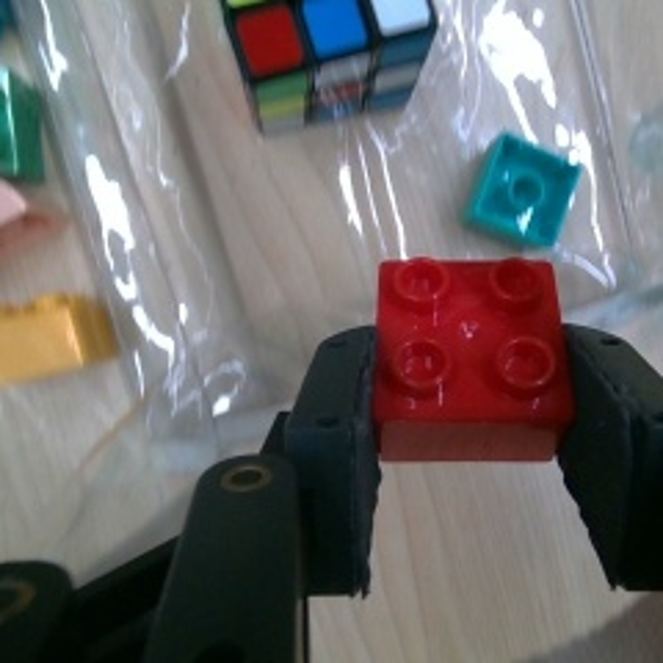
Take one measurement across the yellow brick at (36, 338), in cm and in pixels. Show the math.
Physical size ~ 2.2 cm
Edge pixels: (30, 305), (44, 378)
Size in pixels = sqrt((44 - 30)**2 + (378 - 305)**2) = 74 px
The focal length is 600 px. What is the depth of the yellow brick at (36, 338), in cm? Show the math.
Depth = focal length * physical size / size in pixels = 600 * 2.2 / 74 = 17.8 cm
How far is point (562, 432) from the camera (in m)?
0.088
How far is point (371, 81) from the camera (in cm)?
18.7
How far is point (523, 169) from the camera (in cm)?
21.1
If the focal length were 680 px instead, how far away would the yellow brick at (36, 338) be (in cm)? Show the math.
Depth = focal length * physical size / size in pixels = 680 * 2.2 / 74 = 20.2 cm
